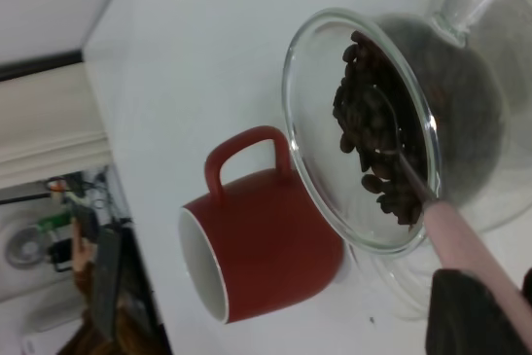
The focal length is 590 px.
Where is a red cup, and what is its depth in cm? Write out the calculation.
Pixel: (261, 250)
Edges: (209, 157), (291, 305)
Apparent size = sqrt((291 - 209)**2 + (305 - 157)**2) = 169 px
Actual size ~ 10.8 cm
Distance = focal length * actual size / apparent size = 590 * 10.8 / 169 = 37.7 cm
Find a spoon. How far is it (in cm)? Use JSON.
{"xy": [459, 248], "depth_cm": 13.5}
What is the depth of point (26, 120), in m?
0.904
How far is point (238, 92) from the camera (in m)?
0.462
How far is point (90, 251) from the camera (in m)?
2.058
